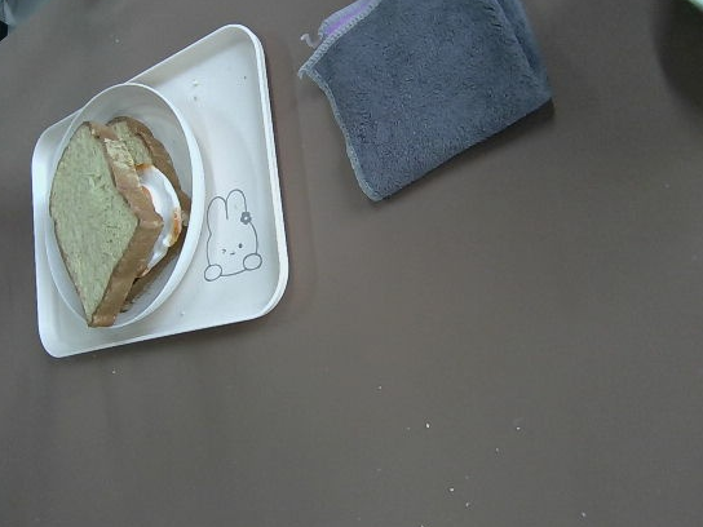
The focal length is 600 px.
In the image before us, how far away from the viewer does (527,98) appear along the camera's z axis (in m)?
0.31

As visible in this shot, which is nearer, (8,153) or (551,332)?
(551,332)

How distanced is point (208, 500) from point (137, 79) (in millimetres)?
350

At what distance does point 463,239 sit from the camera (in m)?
0.34

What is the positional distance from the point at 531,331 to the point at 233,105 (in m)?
0.28

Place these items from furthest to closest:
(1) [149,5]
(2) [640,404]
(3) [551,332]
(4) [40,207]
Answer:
(4) [40,207], (1) [149,5], (3) [551,332], (2) [640,404]

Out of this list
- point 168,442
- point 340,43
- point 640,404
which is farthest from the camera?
point 168,442

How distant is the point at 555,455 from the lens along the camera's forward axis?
1.009 ft

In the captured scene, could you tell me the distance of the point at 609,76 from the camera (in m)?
0.30

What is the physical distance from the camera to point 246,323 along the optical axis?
0.44 metres

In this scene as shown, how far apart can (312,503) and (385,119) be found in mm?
251

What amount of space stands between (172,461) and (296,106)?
0.29 metres

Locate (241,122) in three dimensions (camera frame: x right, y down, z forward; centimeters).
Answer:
(-8.3, -10.7, 45.0)

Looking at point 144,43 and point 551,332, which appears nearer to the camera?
point 551,332

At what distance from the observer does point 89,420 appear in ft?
1.77

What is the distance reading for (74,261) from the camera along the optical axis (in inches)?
19.53

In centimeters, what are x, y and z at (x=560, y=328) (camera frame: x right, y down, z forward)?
(10.8, 3.4, 30.9)

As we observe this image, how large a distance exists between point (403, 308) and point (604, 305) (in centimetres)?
11.5

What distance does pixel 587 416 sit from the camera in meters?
0.30

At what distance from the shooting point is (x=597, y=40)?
0.30 metres

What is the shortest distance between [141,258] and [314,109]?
0.17 m

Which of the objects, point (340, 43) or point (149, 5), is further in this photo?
point (149, 5)

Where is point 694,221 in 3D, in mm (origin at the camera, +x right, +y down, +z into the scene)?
(160, -20, 276)
